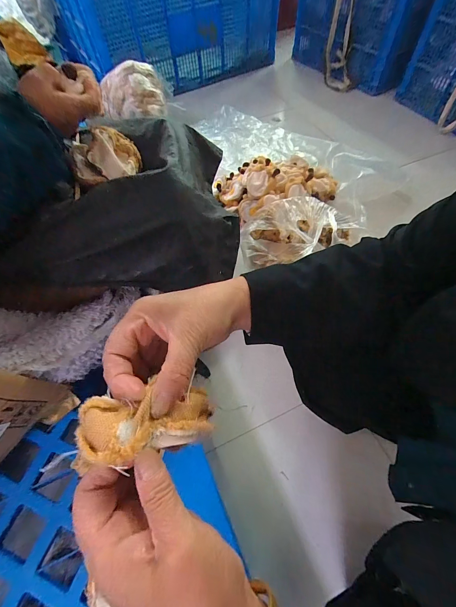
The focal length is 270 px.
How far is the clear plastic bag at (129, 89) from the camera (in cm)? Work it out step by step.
Edge pixels: (100, 89), (165, 89)
Real size ≈ 25.4 cm
Apparent size = 165 − 100 = 65 px
Distance = focal length × real size / apparent size = 270 × 25.4 / 65 = 105.5 cm
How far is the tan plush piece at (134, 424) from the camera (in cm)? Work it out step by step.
Edge pixels: (76, 445), (209, 403)
Real size ≈ 9.3 cm
Apparent size = √((209 − 76)² + (445 − 403)²) = 139 px
Distance = focal length × real size / apparent size = 270 × 9.3 / 139 = 18.1 cm
